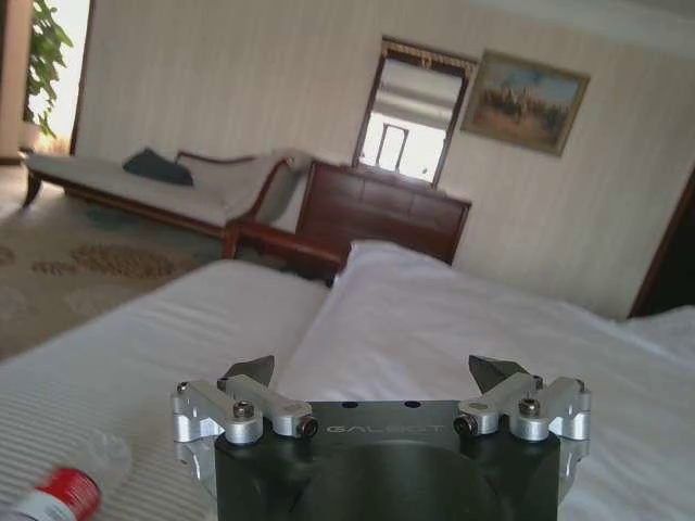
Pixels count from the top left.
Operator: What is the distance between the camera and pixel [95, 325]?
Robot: about 0.85 meters
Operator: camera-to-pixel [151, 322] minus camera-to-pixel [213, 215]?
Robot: about -1.95 meters
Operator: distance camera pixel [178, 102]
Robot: about 3.47 meters
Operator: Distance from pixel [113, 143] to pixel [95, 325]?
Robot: about 3.30 meters
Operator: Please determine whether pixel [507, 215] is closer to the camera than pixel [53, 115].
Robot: yes
